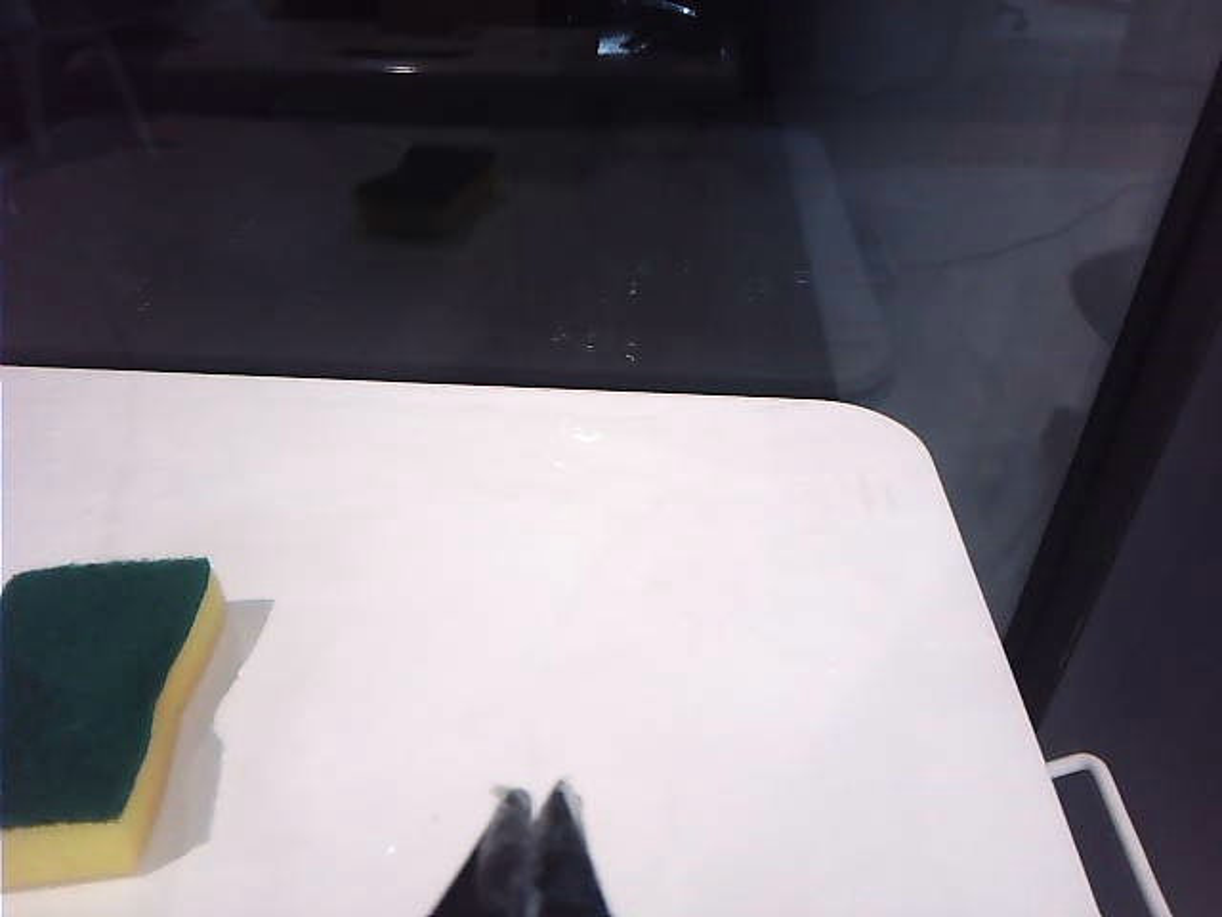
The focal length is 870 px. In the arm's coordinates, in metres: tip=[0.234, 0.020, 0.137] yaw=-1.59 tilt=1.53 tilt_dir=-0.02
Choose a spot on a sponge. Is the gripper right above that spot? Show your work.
Sponge: pixel (94, 713)
Going straight down, the gripper lands: below the picture
Gap right in the picture ≈ -0.153 m
Gap up in the picture ≈ 0.113 m
Picture right, in the arm's axes = (cos(yaw), sin(yaw)) = (cos(-1.59), sin(-1.59)) = (-0.019, -1.000)
Picture up, in the arm's axes = (-sin(yaw), cos(yaw)) = (1.000, -0.019)
Move = gap right × picture right + gap up × picture up = -0.153 × (-0.019, -1.000) + 0.113 × (1.000, -0.019) = (0.116, 0.151) m
Target = tip + move = (0.234, 0.020) + (0.116, 0.151) = (0.350, 0.171) m
Distance to move = √(0.116² + 0.151²) = 0.190 m
Lined up (within 0.02 m)? 0.190 ≥ 0.02, so no
